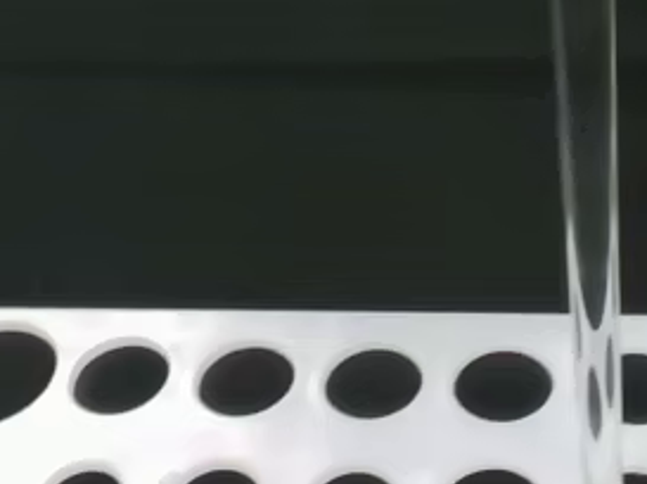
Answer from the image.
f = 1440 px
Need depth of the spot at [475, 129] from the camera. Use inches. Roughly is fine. approx. 21 in
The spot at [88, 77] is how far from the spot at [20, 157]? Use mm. approx. 50 mm
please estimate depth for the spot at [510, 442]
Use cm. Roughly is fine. approx. 30 cm
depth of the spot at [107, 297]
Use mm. approx. 483 mm
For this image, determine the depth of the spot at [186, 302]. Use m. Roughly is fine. approx. 0.48 m
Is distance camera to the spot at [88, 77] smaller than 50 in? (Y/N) Y
